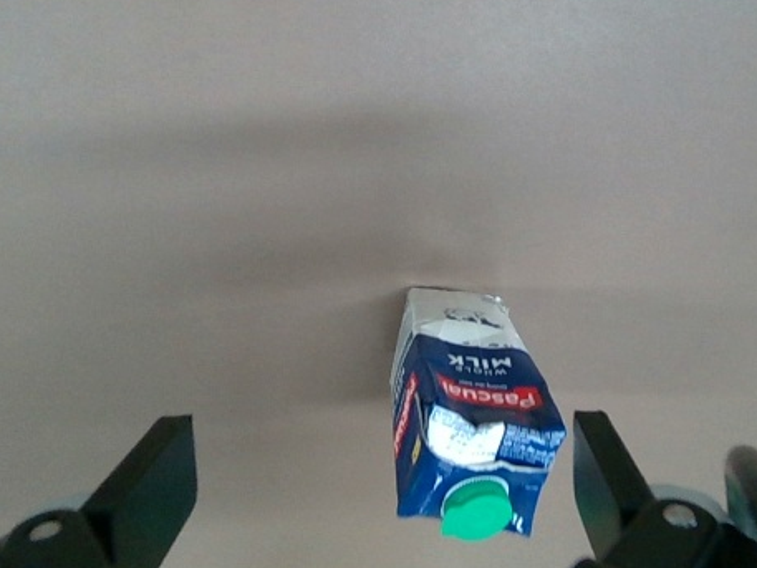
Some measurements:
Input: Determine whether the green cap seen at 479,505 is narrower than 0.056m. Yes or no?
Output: Yes
